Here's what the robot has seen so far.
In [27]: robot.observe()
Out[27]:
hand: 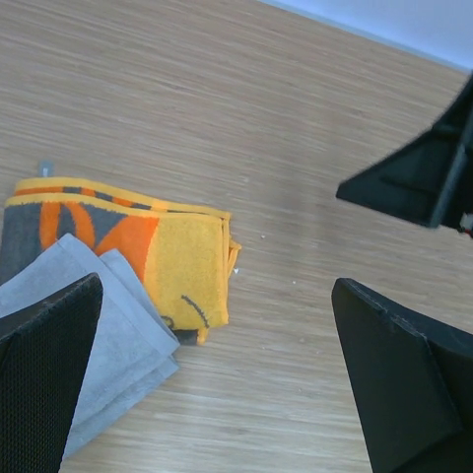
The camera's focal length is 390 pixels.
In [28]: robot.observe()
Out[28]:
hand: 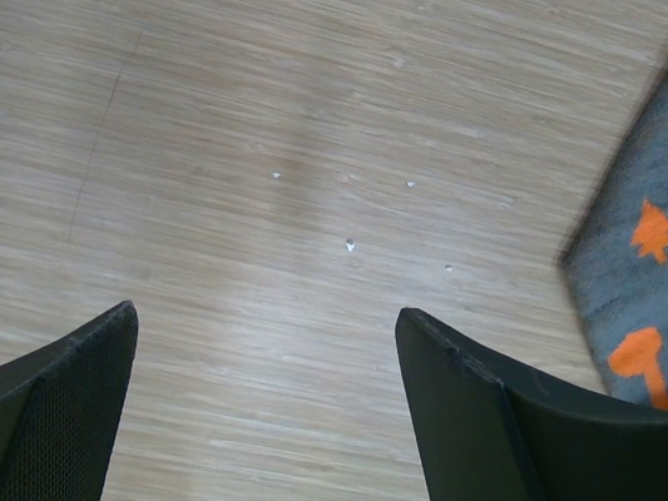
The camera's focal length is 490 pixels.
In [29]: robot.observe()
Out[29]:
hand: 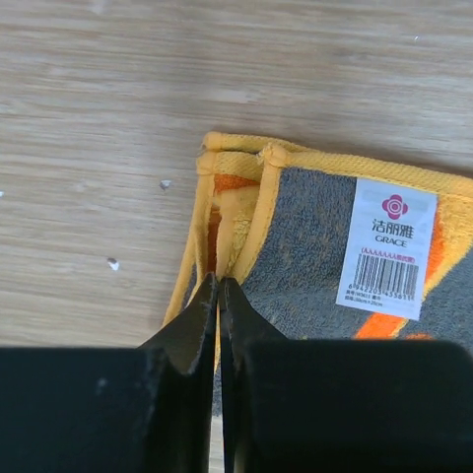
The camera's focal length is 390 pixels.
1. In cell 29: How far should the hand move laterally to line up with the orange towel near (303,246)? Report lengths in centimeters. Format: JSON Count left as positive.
{"left_cm": -3.4}
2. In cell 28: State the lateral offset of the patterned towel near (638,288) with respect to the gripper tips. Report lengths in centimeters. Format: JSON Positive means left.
{"left_cm": -24.0}
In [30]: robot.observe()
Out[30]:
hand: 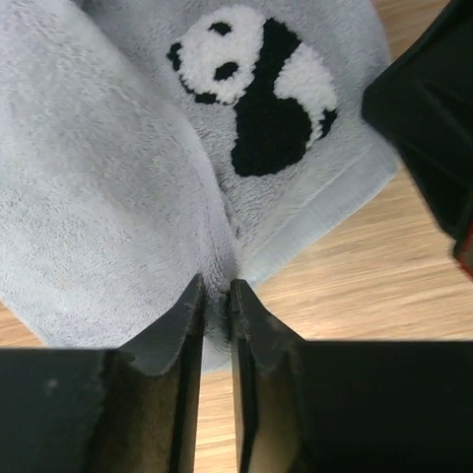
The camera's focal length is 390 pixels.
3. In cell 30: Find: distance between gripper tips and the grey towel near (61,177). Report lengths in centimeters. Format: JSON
{"estimate_cm": 8.4}
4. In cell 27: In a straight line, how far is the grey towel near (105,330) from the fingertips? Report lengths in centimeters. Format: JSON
{"estimate_cm": 20.2}
